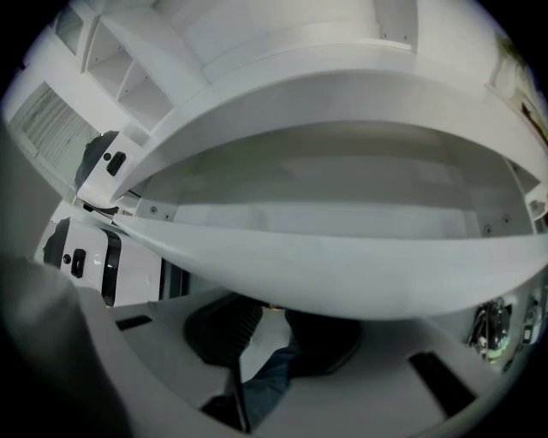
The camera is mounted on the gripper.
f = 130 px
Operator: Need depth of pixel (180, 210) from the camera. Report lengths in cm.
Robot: 22.7 cm
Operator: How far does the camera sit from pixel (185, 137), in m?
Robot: 0.048 m
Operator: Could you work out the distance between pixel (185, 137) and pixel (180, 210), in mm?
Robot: 232 mm
